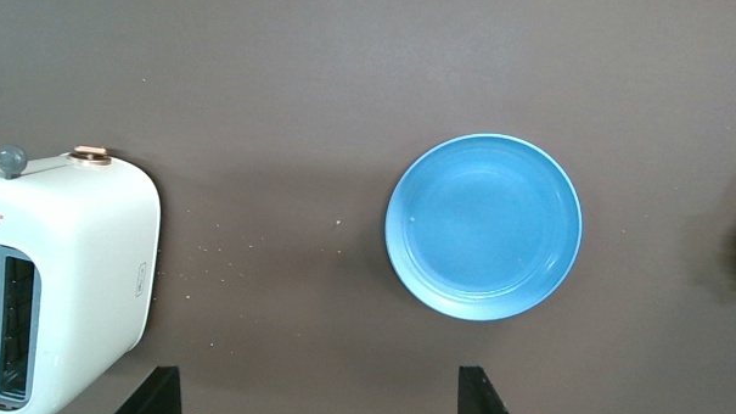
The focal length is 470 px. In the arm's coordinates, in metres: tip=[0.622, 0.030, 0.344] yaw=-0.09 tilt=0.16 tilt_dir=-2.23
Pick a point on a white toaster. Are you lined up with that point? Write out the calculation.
White toaster: at (59, 231)
Going straight down, the gripper lands at: (369, 183)
Offset right in the picture ≈ -0.239 m
Offset up in the picture ≈ -0.008 m
Picture right, in the arm's axes = (cos(yaw), sin(yaw)) = (cos(-0.09), sin(-0.09)) = (0.996, -0.090)
Picture up, in the arm's axes = (-sin(yaw), cos(yaw)) = (0.090, 0.996)
Move = offset right · picture right + offset up · picture up = -0.239 · (0.996, -0.090) + (-0.008) · (0.090, 0.996) = (-0.239, 0.014) m
New position = tip + move = (0.622, 0.030) + (-0.239, 0.014) = (0.383, 0.044) m
Distance to move = √((-0.239)² + 0.014²) = 0.239 m
Lined up (within 0.02 m)? 0.239 ≥ 0.02, so no
